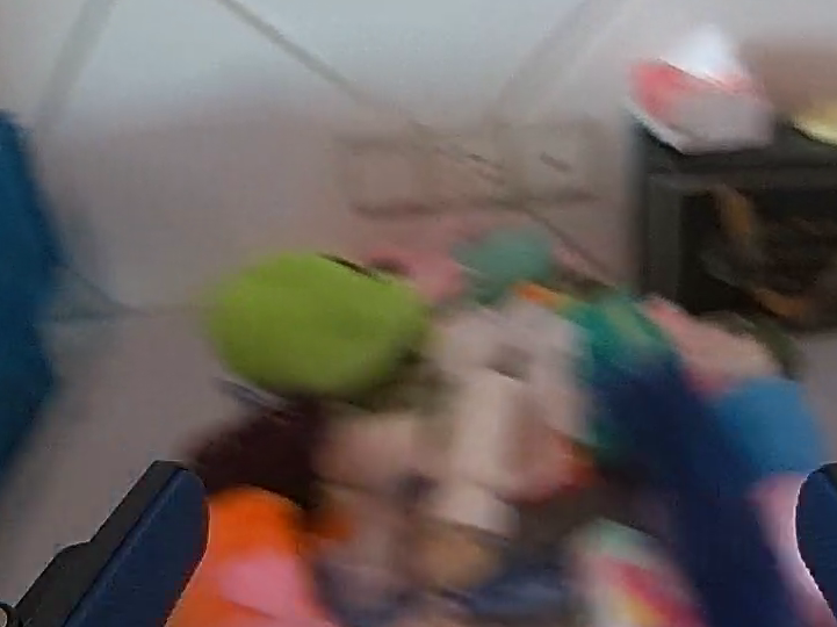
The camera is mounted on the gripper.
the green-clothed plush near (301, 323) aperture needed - 0.093 m
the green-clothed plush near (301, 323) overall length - 0.147 m
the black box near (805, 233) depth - 0.553 m
